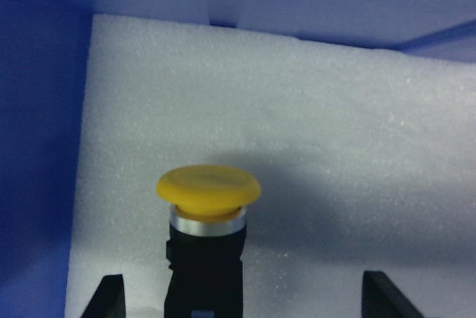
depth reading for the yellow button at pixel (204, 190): 13.7 cm
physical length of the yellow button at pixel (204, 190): 3.8 cm
